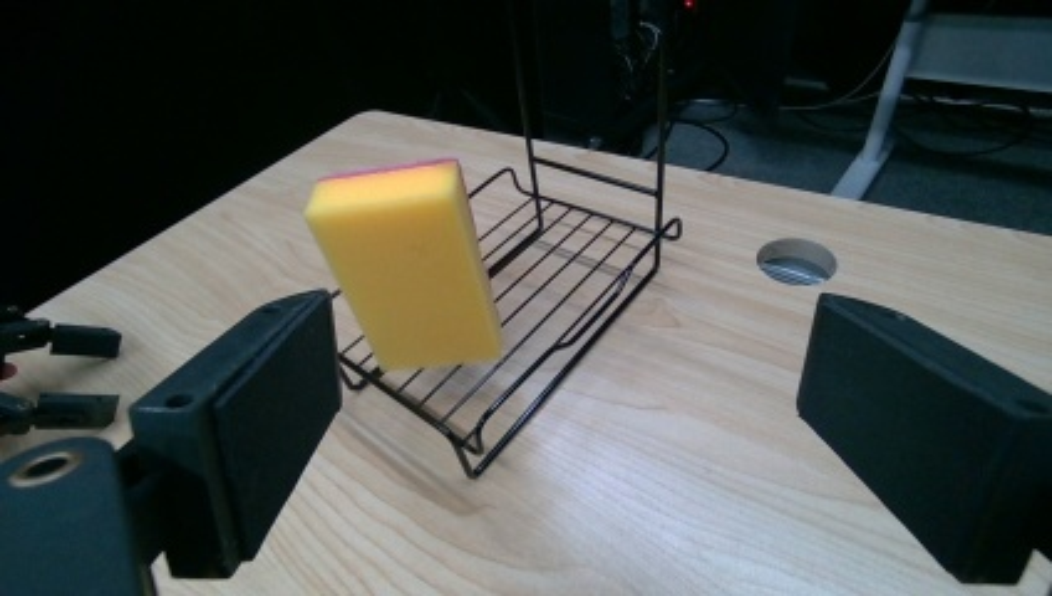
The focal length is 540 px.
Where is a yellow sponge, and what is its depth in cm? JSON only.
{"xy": [388, 217], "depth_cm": 23.4}
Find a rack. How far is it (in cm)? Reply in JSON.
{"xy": [571, 257], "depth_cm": 41.0}
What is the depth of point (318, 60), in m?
0.994
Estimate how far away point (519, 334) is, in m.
0.360
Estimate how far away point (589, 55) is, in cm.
152.8
